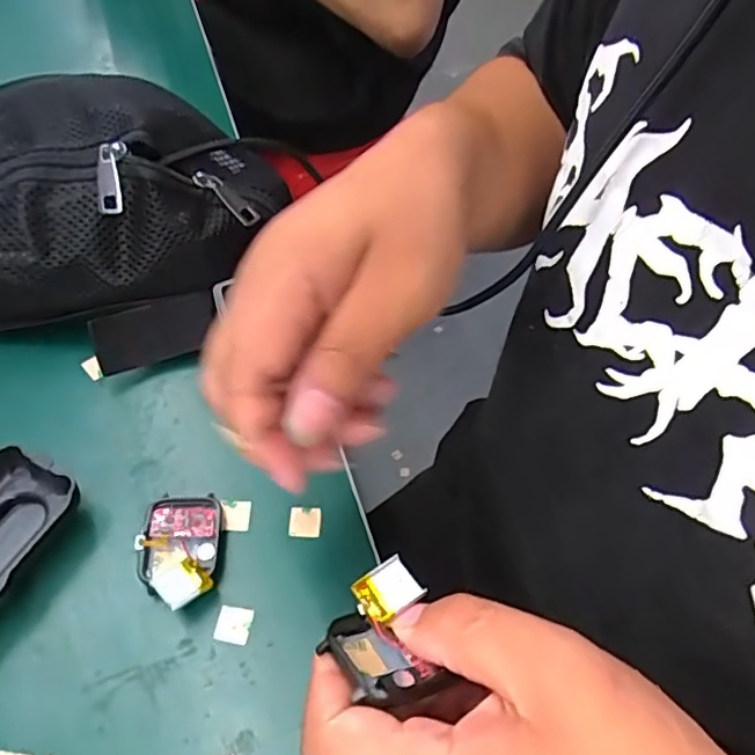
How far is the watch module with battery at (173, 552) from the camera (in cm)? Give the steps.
Endpoints: (176, 497), (176, 610)
True span ≈ 5.4 cm
Span in the image = 610 - 497 = 113 px
Focal length ≈ 650 px
Distance from the camera = focal length * true span / span in the image = 650 * 5.4 / 113 = 31.1 cm
